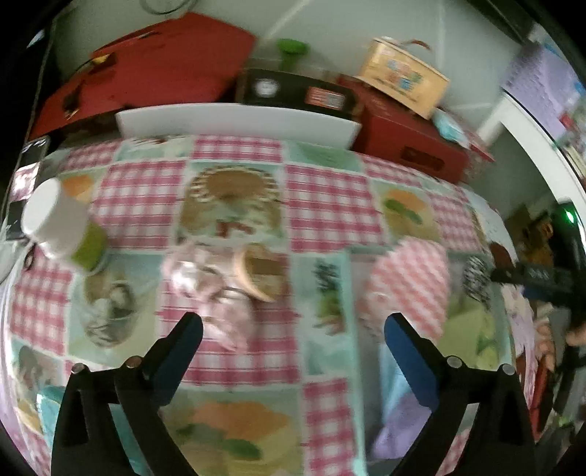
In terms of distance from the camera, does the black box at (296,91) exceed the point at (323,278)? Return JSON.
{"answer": true}
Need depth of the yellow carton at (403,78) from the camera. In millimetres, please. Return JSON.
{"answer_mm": 354}
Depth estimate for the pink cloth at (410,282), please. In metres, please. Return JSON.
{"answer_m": 0.213}
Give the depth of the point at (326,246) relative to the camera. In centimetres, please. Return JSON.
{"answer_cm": 23.6}
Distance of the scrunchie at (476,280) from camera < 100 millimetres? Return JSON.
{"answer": false}
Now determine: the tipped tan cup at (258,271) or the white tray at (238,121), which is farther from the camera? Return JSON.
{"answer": "white tray"}
